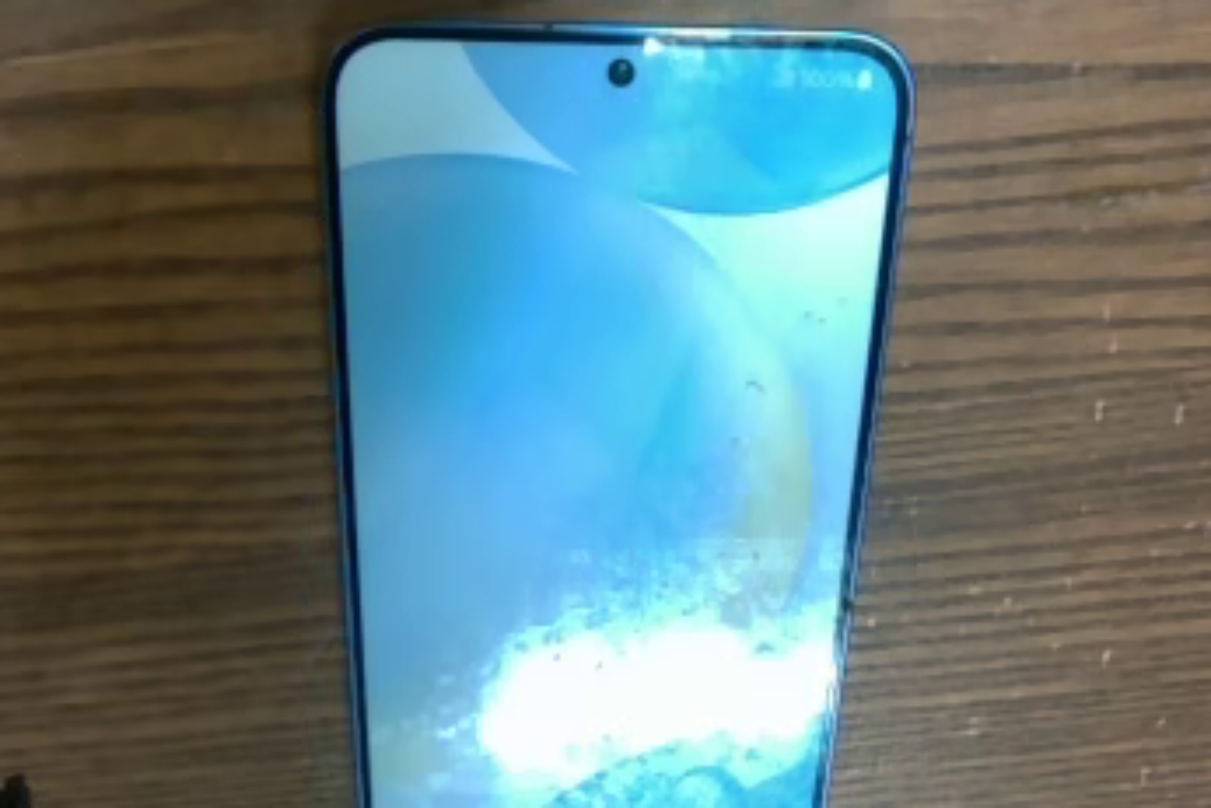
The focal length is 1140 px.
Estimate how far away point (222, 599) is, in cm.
17.4
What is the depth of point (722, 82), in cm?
14.2
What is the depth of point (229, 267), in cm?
15.6
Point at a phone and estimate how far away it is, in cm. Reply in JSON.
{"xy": [617, 187], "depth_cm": 14.6}
